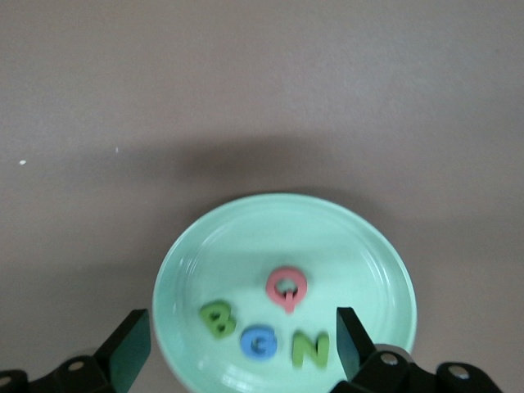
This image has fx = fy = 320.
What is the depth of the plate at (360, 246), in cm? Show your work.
Real span: about 19.1 cm
Edge pixels: (153, 293), (413, 293)
Span in pixels = 413 - 153 = 260 px
Depth = focal length * real span / span in pixels = 320 * 19.1 / 260 = 23.5 cm
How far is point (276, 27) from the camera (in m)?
0.215
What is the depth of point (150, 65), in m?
0.228
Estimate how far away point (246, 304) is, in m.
0.260
